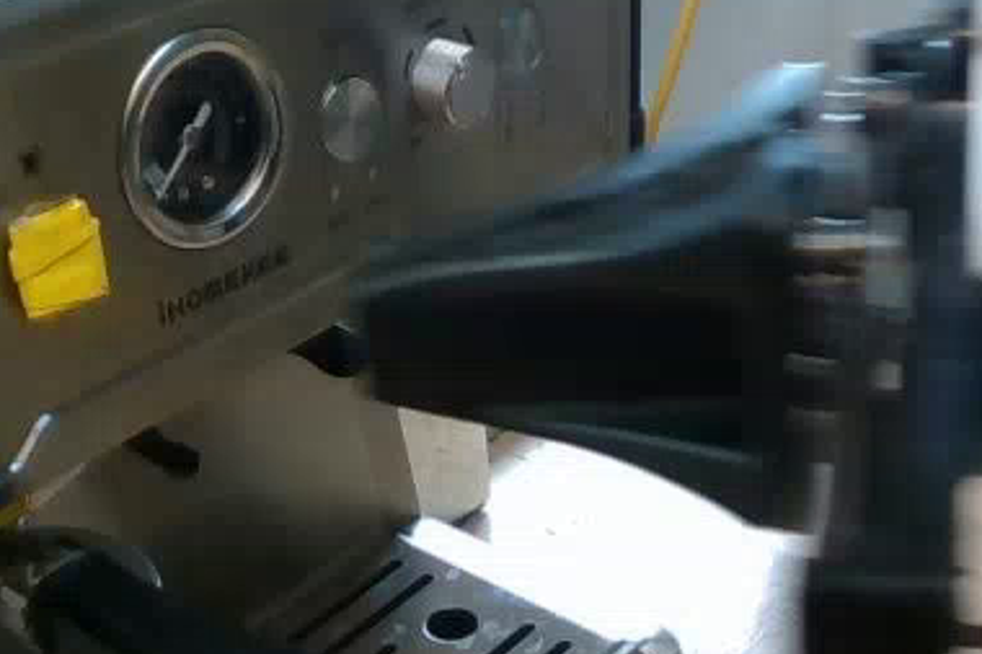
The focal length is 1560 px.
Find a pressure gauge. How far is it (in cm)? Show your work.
Pixel: (205, 104)
Endpoints: (202, 32), (202, 246)
Size in the image = 246 - 32 = 214 px
Real size ~ 4.5 cm
Depth = focal length * real size / size in the image = 1560 * 4.5 / 214 = 32.8 cm
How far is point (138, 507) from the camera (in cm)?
48.6
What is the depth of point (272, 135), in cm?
34.7
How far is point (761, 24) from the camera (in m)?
1.603
